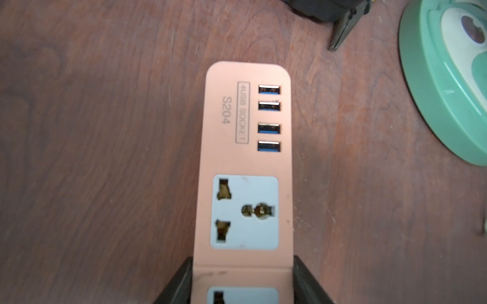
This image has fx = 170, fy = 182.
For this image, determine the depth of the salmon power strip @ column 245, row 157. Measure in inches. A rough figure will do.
3 in.

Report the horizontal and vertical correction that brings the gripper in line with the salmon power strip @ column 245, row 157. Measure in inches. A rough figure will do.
Right: 0 in, up: 2 in.

